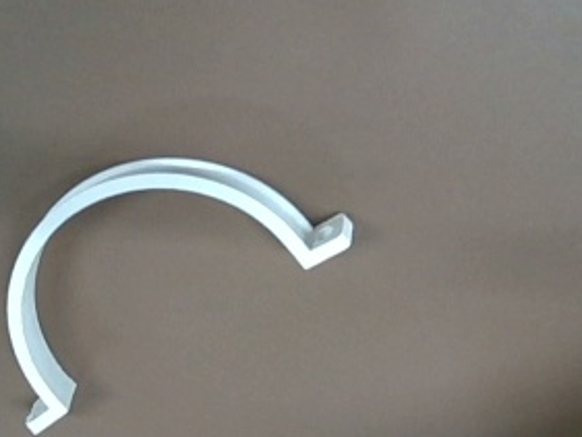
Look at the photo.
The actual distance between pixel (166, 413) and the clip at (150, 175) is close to 14.4 cm.
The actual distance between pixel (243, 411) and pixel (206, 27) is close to 20.5 cm.
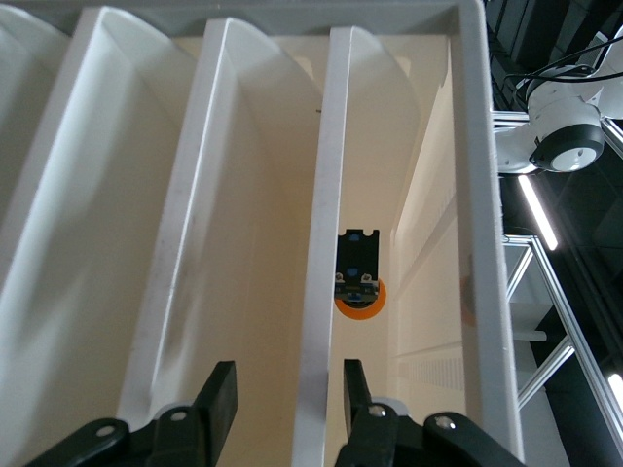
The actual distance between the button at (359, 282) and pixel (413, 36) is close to 13.9 cm.
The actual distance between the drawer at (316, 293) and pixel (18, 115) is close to 20.8 cm.
